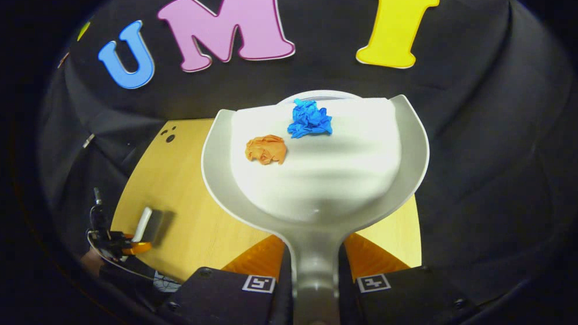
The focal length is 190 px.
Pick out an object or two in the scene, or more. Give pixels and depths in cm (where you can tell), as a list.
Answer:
- white ribbed garbage bin (318, 93)
- broom (145, 224)
- white dustpan (347, 168): 16.3 cm
- table (185, 185): 51.0 cm
- crumpled blue paper ball (309, 119): 17.9 cm

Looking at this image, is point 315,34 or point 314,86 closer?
point 315,34

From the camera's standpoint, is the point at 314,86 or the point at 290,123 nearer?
the point at 290,123

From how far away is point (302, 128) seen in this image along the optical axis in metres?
0.182

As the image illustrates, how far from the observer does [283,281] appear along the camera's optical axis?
0.254 feet

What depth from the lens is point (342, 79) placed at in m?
0.425

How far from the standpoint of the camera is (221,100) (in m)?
0.540

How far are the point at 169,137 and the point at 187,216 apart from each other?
417 millimetres

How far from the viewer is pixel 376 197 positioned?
0.476 ft

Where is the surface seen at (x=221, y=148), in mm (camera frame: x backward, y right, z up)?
(-183, -70, 15)

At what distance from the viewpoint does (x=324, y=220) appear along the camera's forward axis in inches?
5.88

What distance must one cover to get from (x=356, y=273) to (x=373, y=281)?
1.6 centimetres

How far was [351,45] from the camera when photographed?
1.047 ft

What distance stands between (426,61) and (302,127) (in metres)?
0.410

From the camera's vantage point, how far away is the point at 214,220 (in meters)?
0.435

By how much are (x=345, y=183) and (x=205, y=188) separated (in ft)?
1.475

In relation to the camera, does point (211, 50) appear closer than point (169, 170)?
Yes

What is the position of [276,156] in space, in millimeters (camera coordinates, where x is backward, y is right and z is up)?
(-181, -13, 6)
